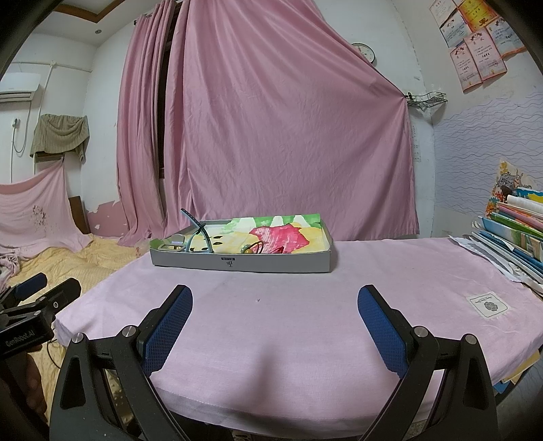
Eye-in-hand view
<question>What distance separates the spot at pixel <311, 194> from the camera in inches?</question>
<answer>45.0 inches.</answer>
<question>Find the distance between the spot at pixel <202, 86> and the camera. I need it in inches.</question>
<answer>41.1 inches.</answer>
<question>Who is nearer to the camera, the spot at pixel <344, 66> or the spot at pixel <292, 405>?</question>
<answer>The spot at pixel <292, 405>.</answer>
<question>Please tell me the depth of the spot at pixel <193, 363> as seen from the camera. I need it in inches.</question>
<answer>6.0 inches.</answer>
<question>20 inches — is the spot at pixel <241, 136> closer than that to the camera? Yes or no?</question>
<answer>No.</answer>
